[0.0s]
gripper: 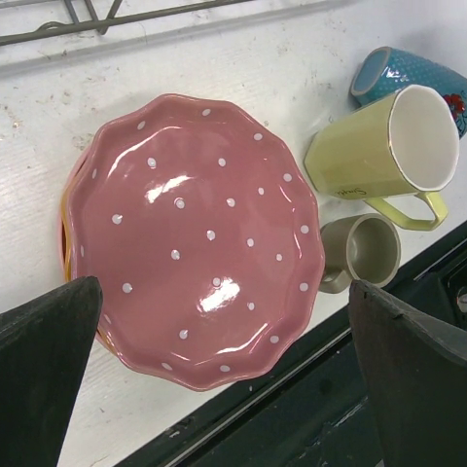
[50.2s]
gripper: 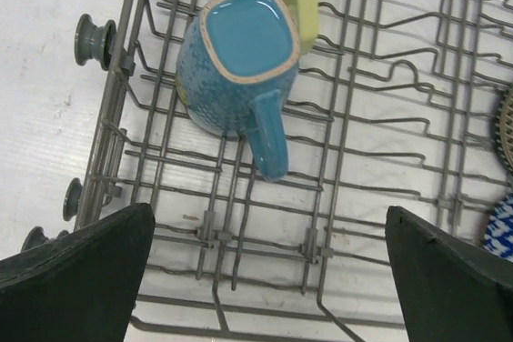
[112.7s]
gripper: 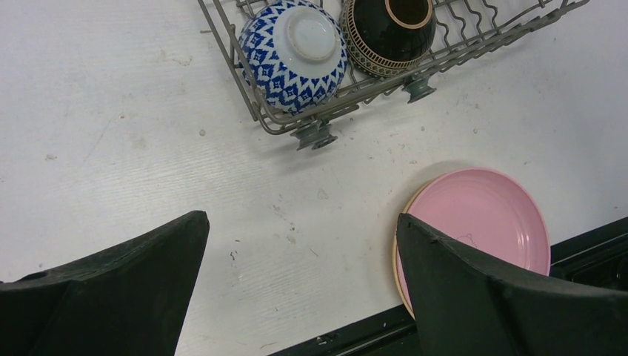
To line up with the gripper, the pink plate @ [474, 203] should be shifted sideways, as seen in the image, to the left.
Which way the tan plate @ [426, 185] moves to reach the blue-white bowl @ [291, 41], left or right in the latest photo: left.
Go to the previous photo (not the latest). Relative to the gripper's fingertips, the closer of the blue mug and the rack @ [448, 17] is the blue mug.
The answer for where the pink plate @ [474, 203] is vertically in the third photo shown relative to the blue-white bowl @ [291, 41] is down.
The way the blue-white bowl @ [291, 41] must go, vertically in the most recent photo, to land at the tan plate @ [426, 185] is down.
